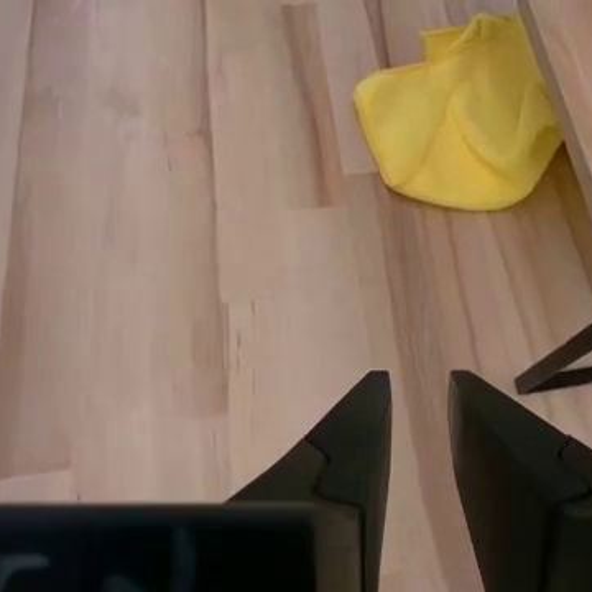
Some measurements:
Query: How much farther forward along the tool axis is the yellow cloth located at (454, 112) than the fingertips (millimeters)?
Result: 343 millimeters.
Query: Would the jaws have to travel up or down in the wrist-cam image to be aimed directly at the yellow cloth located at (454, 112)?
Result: Shift up.
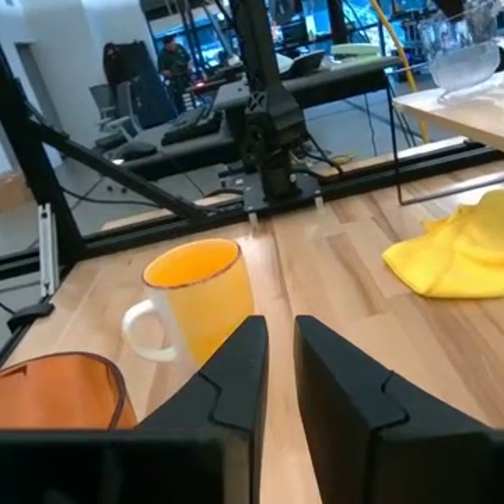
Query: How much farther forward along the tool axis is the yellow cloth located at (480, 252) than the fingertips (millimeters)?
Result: 326 millimeters.
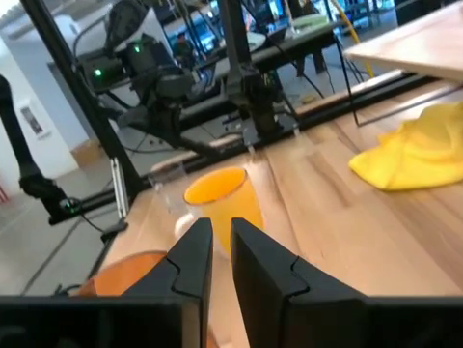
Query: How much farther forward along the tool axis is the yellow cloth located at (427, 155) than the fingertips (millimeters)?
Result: 296 millimeters.
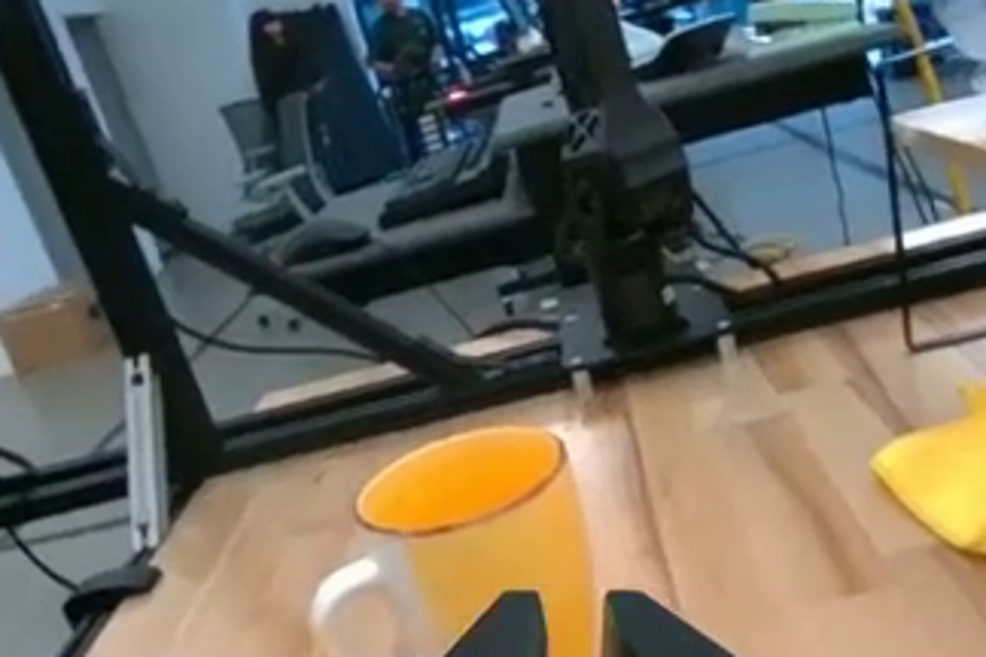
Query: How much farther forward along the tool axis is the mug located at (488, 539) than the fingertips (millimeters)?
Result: 227 millimeters.
